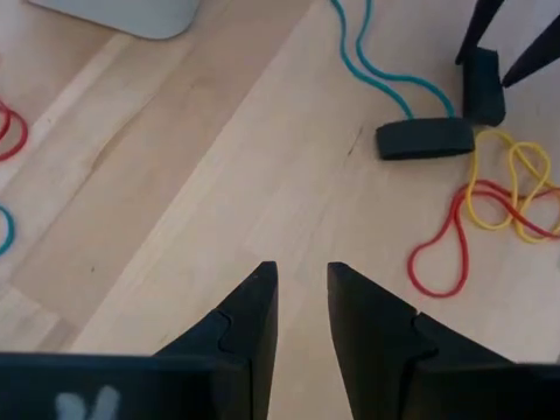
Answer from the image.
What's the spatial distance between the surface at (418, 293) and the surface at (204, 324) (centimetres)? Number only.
18.2
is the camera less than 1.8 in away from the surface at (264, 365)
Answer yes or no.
no
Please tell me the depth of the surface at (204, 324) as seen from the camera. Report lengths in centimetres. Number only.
6.7
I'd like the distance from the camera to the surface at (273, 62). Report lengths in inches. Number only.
9.8
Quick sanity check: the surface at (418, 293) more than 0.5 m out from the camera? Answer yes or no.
no
